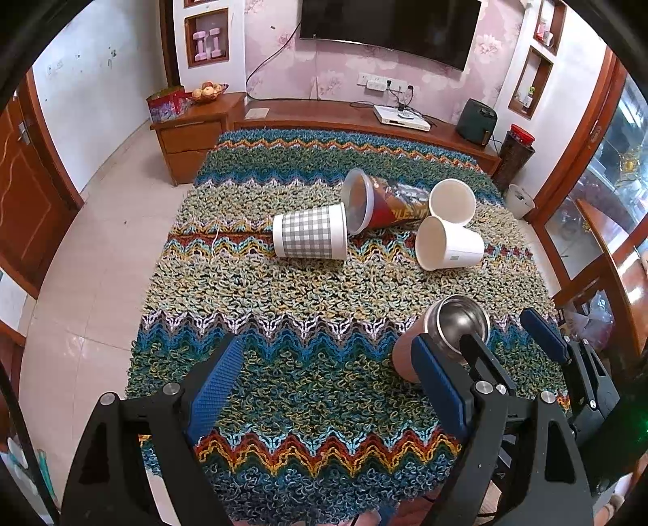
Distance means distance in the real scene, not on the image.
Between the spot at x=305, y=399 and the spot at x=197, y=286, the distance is 18.8 cm.
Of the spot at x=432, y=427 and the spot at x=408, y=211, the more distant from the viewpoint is the spot at x=408, y=211.
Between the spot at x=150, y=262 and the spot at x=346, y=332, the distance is 118.0 cm.
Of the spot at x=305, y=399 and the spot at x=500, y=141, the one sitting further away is the spot at x=500, y=141.
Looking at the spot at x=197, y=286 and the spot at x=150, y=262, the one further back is the spot at x=150, y=262.
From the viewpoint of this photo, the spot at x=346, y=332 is 27.4 cm away.
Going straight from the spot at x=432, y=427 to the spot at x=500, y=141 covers 209.5 cm.
